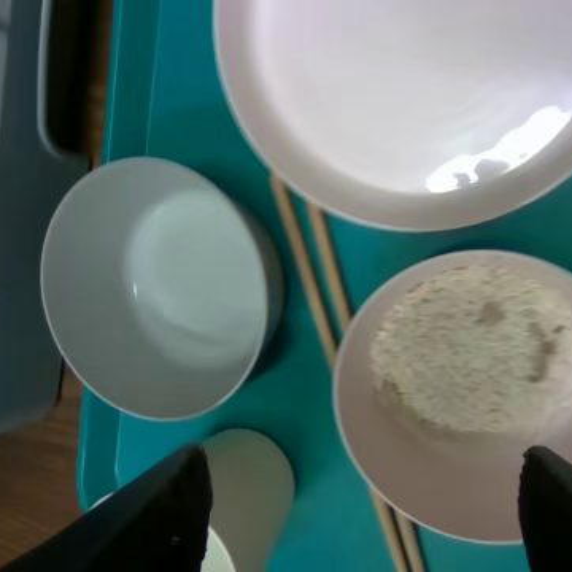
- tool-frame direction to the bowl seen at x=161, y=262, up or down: down
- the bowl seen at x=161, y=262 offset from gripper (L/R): 11.0cm left
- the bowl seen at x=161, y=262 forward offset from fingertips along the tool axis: 18.5cm
